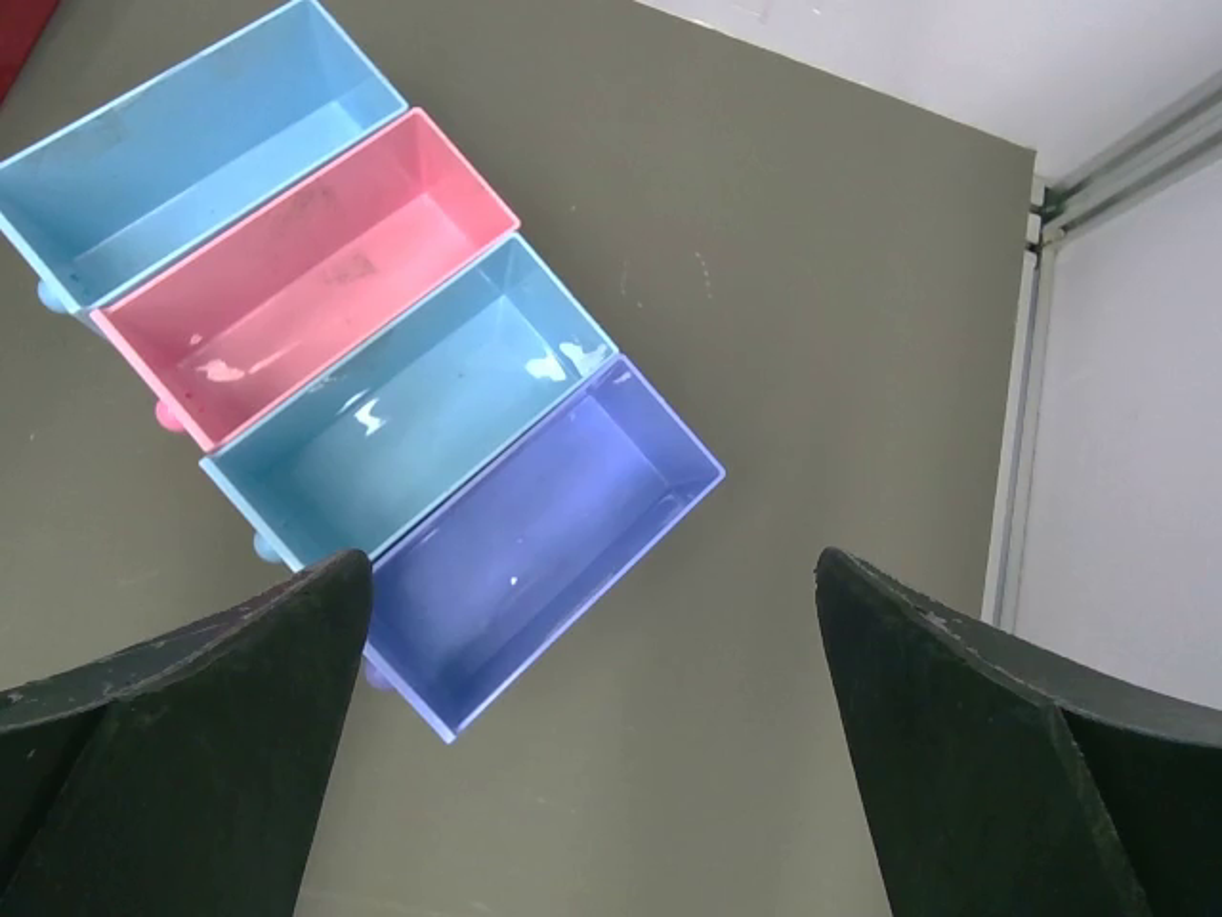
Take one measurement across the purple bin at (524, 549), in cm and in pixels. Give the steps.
Physical size ≈ 16.8 cm
Edge pixels: (383, 681), (667, 406)
Apparent size = √((667 - 383)² + (681 - 406)²) = 395 px
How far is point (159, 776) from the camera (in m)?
0.078
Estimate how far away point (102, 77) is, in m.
0.387
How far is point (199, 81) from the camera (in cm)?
33.8
